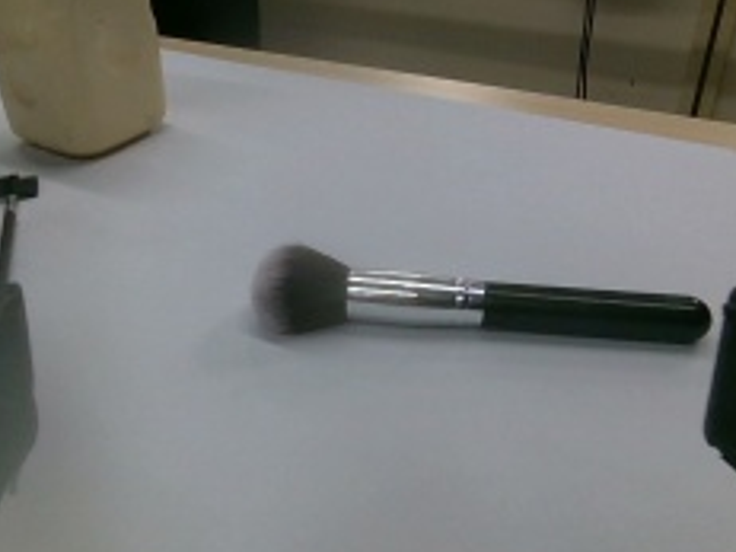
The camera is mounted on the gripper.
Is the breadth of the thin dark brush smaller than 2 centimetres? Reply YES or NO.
NO
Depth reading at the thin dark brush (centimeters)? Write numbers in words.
Twenty-six centimetres
